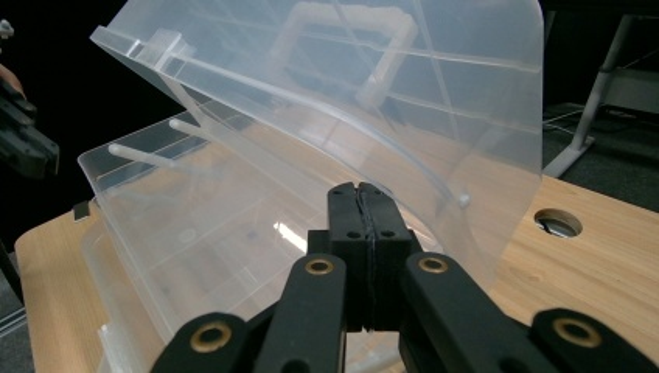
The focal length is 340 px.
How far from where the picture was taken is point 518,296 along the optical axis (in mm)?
333

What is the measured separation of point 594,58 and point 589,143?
0.48 metres

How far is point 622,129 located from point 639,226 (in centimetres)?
167.5

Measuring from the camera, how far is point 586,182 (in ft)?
4.52

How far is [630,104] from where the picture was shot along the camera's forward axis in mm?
1330

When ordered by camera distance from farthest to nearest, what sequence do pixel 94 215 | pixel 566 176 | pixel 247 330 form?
1. pixel 566 176
2. pixel 94 215
3. pixel 247 330

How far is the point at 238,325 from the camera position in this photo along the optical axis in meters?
0.06

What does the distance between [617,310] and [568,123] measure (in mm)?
1760

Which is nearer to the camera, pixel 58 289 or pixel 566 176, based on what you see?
pixel 58 289

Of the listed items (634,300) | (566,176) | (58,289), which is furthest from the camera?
(566,176)

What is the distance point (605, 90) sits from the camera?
133.5 centimetres

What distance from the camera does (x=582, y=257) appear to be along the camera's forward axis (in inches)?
14.15

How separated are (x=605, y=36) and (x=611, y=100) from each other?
0.45m

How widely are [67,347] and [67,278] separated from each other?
0.11 metres

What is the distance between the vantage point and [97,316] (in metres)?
0.37

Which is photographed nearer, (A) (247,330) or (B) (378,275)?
(A) (247,330)

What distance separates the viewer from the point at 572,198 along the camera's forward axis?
42.9cm

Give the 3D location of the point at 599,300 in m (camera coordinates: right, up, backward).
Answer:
(0.258, -0.108, -0.319)

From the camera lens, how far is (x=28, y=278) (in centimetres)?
42.7

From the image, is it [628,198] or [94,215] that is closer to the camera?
[94,215]

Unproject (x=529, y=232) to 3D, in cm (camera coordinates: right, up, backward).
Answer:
(23.6, -5.2, -39.4)

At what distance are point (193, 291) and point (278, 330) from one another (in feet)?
0.96

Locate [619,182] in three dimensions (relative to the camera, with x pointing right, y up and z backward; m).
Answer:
(1.178, 0.021, -1.354)
